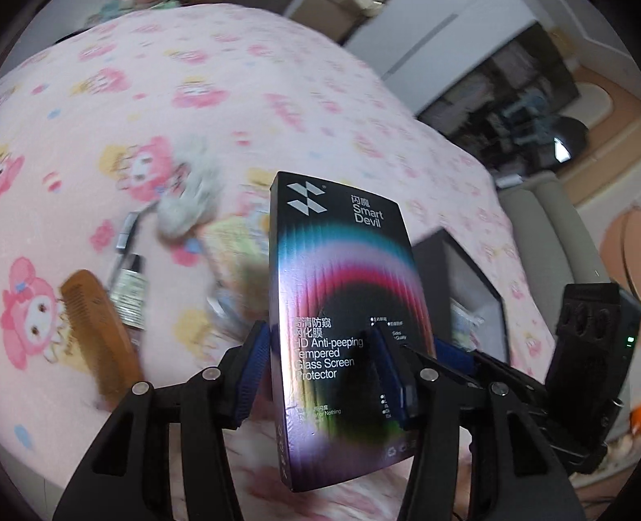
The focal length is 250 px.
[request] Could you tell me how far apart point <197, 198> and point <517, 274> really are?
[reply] 98.5 centimeters
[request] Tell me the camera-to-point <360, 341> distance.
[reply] 11.5 centimeters
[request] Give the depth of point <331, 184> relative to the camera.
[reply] 14.9 centimeters
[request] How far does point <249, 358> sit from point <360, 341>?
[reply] 5.4 centimeters
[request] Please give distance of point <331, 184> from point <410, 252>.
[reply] 6.5 centimeters
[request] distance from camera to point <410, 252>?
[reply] 15.2 centimeters
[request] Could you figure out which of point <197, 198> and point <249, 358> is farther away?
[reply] Point <197, 198>
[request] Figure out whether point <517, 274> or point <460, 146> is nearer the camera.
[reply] Point <517, 274>
